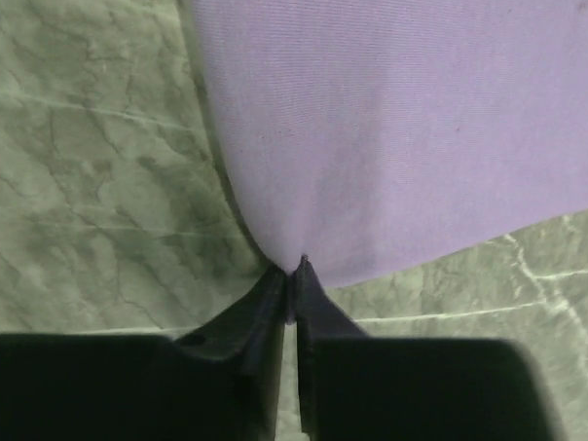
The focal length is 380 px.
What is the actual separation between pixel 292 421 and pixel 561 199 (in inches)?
7.65

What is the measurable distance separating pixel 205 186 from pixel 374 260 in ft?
0.261

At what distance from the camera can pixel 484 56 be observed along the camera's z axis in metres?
0.136

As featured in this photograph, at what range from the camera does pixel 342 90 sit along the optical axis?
0.409 feet

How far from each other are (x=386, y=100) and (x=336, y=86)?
2.0cm

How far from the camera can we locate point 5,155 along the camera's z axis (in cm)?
10.3

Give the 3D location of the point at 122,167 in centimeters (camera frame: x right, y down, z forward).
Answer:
(-5.1, -1.6, 11.5)

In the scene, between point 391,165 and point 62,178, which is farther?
point 391,165

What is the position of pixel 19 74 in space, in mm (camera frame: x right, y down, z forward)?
(-69, -37, 97)

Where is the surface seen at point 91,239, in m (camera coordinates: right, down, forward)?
(-0.063, 0.006, 0.121)

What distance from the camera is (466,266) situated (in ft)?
0.639

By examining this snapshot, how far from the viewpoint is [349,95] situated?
0.415 feet

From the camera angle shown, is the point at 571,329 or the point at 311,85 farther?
the point at 571,329

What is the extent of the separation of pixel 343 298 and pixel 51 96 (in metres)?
0.130

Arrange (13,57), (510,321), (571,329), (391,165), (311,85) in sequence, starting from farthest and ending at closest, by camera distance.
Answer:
(571,329) → (510,321) → (391,165) → (311,85) → (13,57)

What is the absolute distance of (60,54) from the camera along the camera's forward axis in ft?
0.323

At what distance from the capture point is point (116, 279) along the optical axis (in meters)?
0.129

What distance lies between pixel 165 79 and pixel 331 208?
0.234ft

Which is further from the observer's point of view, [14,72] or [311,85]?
[311,85]

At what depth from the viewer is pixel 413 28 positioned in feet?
0.402

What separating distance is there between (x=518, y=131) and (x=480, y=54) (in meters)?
0.043

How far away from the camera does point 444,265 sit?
188mm

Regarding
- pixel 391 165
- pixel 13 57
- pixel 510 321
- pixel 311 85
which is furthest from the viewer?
pixel 510 321
